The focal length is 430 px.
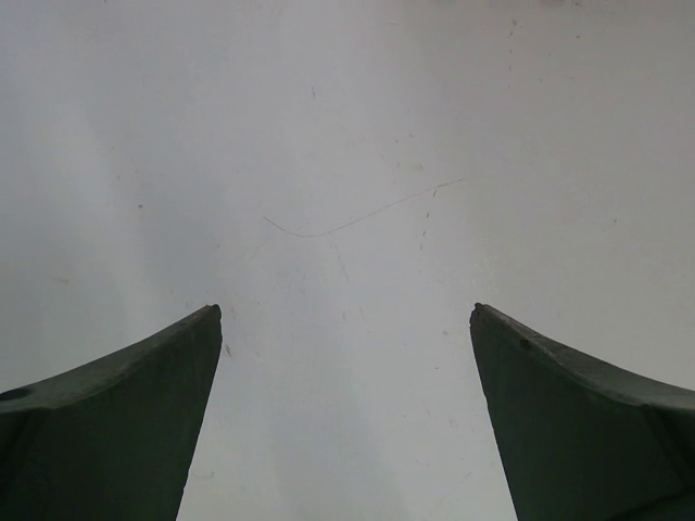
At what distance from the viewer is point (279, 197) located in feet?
1.09

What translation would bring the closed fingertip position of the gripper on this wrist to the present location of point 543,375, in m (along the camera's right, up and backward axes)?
(0.044, -0.007, 0.056)

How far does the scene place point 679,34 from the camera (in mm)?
381

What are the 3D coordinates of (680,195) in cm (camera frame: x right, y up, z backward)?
(29.3, 6.0, -37.4)

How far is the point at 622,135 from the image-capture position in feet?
1.22

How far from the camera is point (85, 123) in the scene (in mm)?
320

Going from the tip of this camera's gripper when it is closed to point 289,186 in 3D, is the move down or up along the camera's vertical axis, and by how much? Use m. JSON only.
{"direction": "up", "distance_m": 0.079}

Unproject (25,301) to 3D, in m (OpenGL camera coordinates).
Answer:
(-0.240, -0.028, -0.310)

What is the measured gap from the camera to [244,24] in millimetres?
337

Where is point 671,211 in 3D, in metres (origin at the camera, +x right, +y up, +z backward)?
(0.284, 0.047, -0.372)

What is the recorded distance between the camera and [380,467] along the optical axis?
0.33 meters

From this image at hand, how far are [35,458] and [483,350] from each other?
11.5 centimetres

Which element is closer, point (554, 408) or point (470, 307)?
point (554, 408)

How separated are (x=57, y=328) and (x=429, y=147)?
319 mm

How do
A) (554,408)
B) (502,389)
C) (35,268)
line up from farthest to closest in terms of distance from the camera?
(35,268), (502,389), (554,408)

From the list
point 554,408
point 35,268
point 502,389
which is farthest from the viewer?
point 35,268

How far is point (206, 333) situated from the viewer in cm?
13.4

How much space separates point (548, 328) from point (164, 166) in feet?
1.10

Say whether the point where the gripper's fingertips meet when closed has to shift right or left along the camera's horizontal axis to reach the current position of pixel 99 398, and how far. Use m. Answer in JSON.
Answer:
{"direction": "left", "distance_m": 0.045}

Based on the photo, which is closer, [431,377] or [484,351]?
[484,351]

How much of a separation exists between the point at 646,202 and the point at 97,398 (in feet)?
1.42

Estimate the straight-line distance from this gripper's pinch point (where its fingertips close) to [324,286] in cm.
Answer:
18.6

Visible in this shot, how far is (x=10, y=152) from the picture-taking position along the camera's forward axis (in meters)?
0.31

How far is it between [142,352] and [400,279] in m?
0.26

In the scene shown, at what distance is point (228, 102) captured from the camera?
33.3 centimetres

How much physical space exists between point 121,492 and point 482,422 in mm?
313

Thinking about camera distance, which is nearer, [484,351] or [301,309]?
[484,351]
